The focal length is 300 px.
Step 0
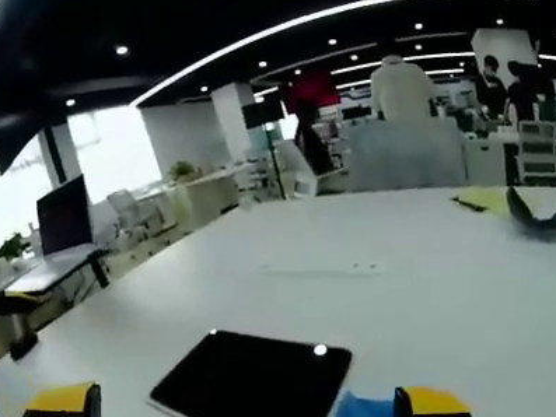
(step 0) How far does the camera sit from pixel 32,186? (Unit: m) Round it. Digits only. 3.4
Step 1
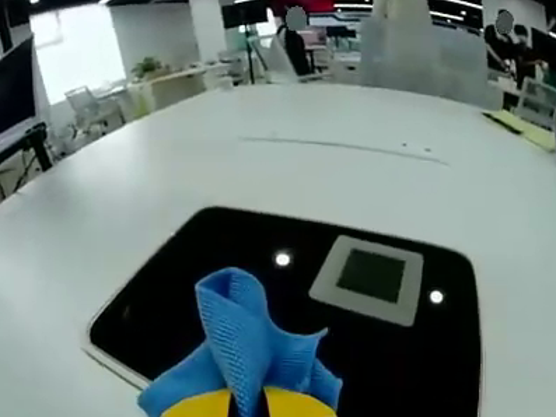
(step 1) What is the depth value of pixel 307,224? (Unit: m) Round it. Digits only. 0.2
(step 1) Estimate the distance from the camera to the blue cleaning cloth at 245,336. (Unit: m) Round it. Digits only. 0.1
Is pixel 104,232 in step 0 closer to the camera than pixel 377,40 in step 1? No.
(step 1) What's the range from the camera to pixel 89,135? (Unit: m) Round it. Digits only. 3.5
